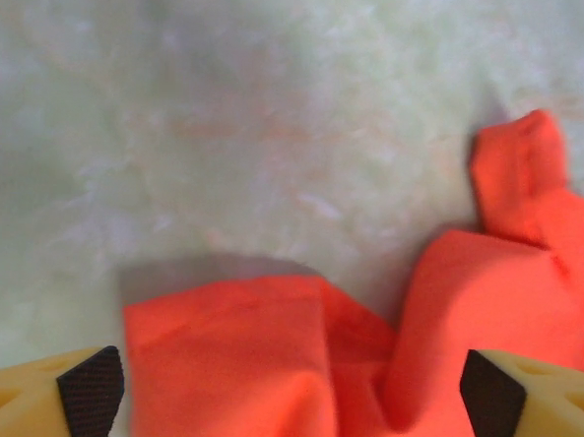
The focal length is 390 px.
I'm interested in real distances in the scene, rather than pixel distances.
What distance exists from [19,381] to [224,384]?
0.087 meters

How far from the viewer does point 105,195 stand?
154 millimetres

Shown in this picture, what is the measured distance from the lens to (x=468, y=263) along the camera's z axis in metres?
0.222

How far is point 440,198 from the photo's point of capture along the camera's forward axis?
0.269m

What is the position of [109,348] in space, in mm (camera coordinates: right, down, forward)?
(-43, 31, 90)

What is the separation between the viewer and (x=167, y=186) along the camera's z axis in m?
0.167

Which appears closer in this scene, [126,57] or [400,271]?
[126,57]

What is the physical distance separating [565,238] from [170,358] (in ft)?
0.818

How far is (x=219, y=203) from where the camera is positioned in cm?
18.0

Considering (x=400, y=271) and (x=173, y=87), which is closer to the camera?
(x=173, y=87)

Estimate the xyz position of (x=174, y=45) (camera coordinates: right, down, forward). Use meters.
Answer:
(-0.053, -0.077, 0.172)

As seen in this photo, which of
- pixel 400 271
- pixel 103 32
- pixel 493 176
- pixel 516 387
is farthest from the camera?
pixel 493 176

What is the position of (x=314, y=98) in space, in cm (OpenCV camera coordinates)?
(1.2, -6.6, 21.4)

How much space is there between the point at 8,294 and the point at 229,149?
0.106m

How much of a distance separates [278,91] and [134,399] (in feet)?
0.517

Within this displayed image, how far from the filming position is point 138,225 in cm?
16.0

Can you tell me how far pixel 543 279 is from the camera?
23.8 centimetres

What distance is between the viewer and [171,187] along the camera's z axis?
0.552 ft

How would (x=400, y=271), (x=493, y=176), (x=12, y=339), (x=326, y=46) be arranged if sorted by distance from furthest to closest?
(x=493, y=176) → (x=400, y=271) → (x=326, y=46) → (x=12, y=339)

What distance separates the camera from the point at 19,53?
14.0cm

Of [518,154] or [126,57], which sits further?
[518,154]

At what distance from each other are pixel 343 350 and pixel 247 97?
0.137 m

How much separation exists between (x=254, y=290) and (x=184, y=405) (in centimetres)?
5.7
